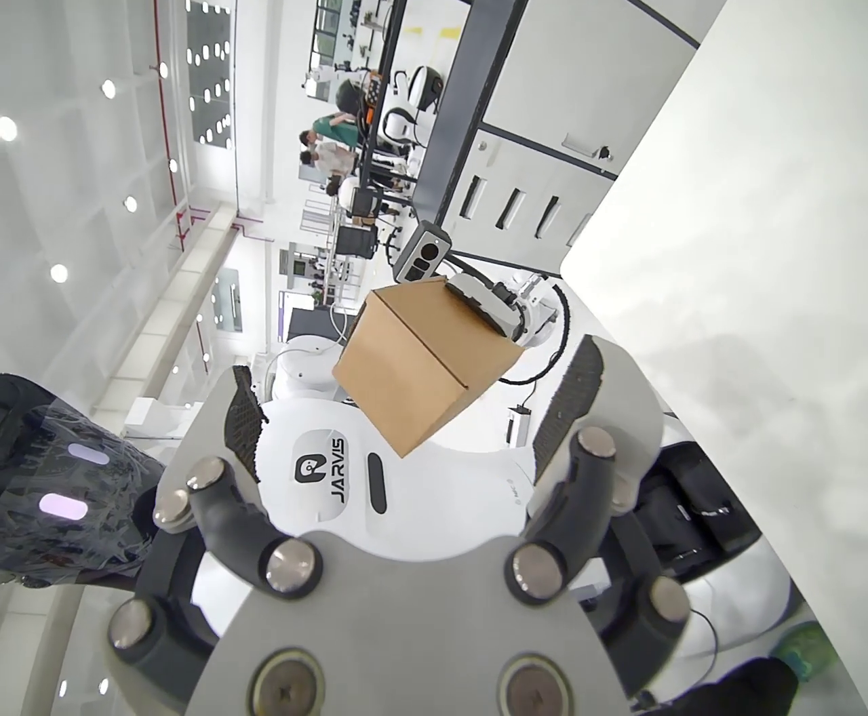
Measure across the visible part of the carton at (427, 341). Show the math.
Physical size ≈ 10.0 cm
Opposite edges: (357, 403), (468, 306)
Size in pixels = sqrt((468 - 357)^2 + (403 - 306)^2) = 147 px
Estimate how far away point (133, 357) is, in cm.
445.8
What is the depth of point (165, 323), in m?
4.83
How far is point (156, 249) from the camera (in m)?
5.18
